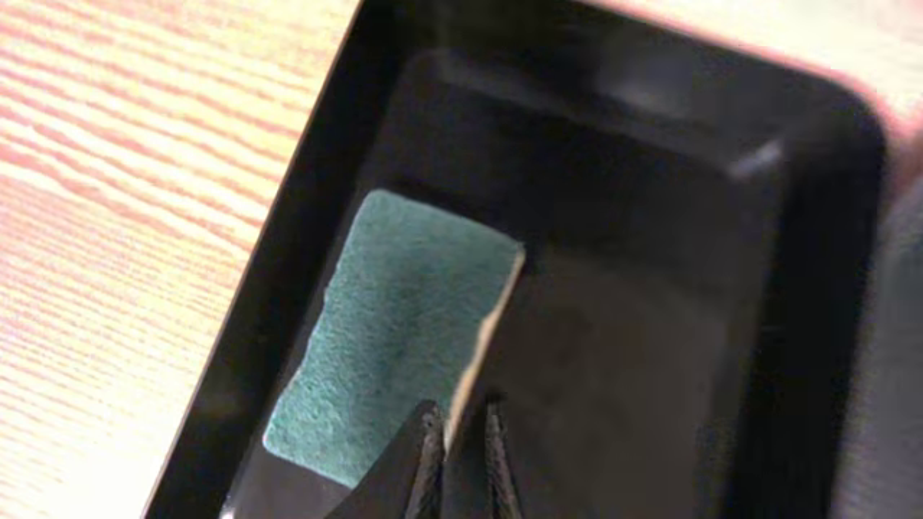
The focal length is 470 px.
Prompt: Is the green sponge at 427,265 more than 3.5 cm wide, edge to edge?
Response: yes

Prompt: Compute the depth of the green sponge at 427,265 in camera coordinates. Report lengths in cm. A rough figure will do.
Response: 17 cm.

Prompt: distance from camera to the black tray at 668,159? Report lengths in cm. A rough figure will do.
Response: Approximately 20 cm.

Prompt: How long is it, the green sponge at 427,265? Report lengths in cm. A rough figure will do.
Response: It comes to about 10 cm.

